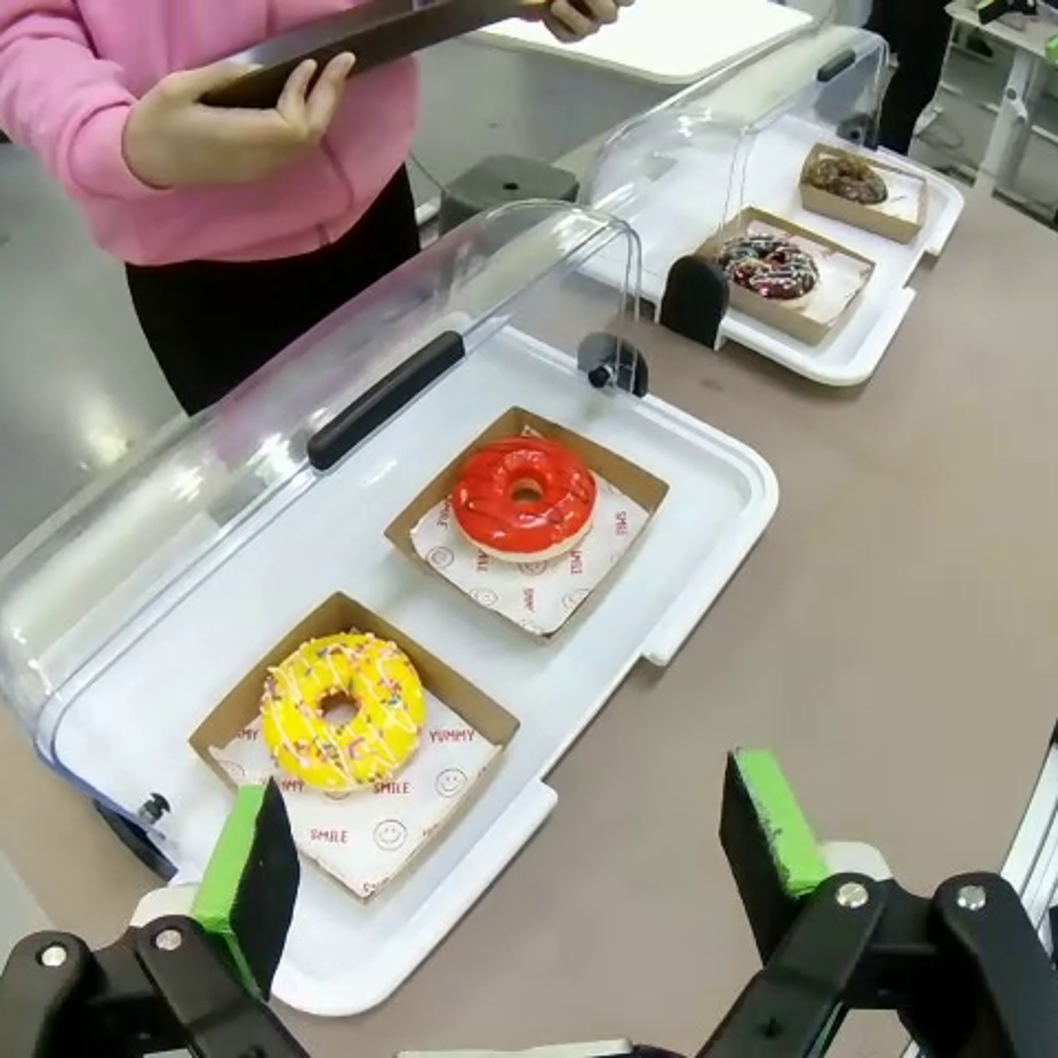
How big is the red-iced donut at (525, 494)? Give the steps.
Physical size ≈ 8.7 cm
Opposite edges: (460, 477), (589, 521)
Size in the image = sqrt((589 - 460)^2 + (521 - 477)^2) = 136 px
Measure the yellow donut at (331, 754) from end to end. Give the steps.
Physical size ≈ 9.0 cm
Opposite edges: (265, 727), (423, 696)
Size in the image = sqrt((423 - 265)^2 + (727 - 696)^2) = 161 px
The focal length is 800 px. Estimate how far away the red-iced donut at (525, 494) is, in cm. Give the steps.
Depth = focal length * physical size / size in the image = 800 * 8.7 / 136 = 51.2 cm
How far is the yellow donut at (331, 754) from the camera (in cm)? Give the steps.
Depth = focal length * physical size / size in the image = 800 * 9.0 / 161 = 44.7 cm
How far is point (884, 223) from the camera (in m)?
0.716
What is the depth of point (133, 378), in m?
1.925
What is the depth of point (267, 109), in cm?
41.1
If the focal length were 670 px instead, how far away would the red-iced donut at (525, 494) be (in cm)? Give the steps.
Depth = focal length * physical size / size in the image = 670 * 8.7 / 136 = 42.9 cm
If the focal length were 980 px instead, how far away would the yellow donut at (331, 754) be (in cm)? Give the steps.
Depth = focal length * physical size / size in the image = 980 * 9.0 / 161 = 54.8 cm
